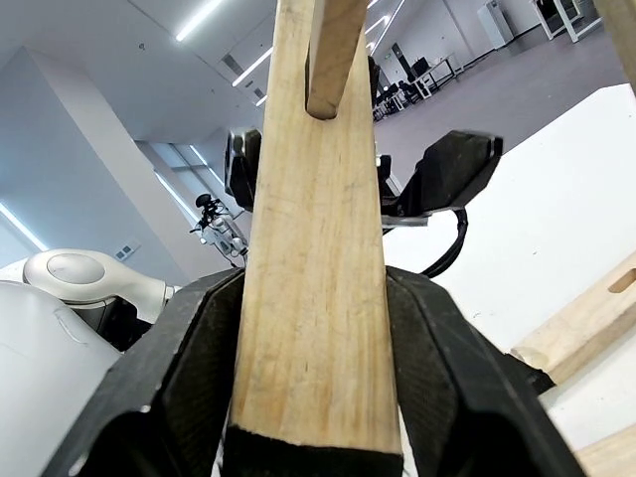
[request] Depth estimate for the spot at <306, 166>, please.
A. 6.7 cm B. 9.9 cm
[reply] B
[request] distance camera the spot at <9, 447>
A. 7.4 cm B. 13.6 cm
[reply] B
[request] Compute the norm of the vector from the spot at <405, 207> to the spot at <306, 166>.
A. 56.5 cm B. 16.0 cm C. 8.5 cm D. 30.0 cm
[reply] C
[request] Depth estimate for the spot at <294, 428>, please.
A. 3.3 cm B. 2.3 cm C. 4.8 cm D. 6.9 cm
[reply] D
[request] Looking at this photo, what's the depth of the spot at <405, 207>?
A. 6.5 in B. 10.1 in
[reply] A
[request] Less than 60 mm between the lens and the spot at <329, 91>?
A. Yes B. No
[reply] B
